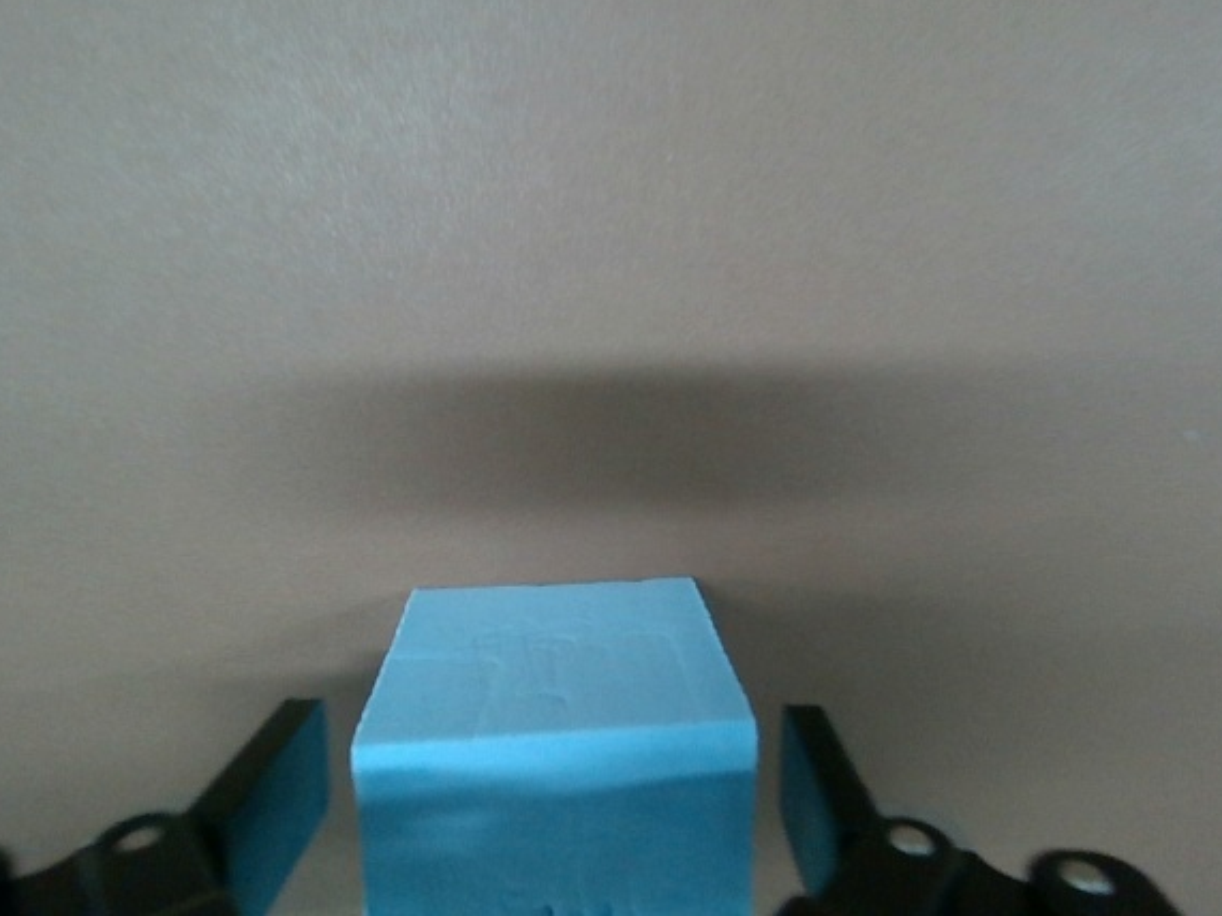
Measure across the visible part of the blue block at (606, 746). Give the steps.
True size ≈ 6.1 cm
Opposite edges: (354, 746), (756, 746)
Apparent size = 756 − 354 = 402 px
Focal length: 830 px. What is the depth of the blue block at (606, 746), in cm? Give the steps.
Depth = focal length × true size ÷ apparent size = 830 × 6.1 ÷ 402 = 12.6 cm
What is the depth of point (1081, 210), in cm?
18.4
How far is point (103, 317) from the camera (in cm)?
17.2
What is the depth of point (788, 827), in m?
0.142
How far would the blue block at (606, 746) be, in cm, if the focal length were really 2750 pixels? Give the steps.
Depth = focal length × true size ÷ apparent size = 2750 × 6.1 ÷ 402 = 41.7 cm
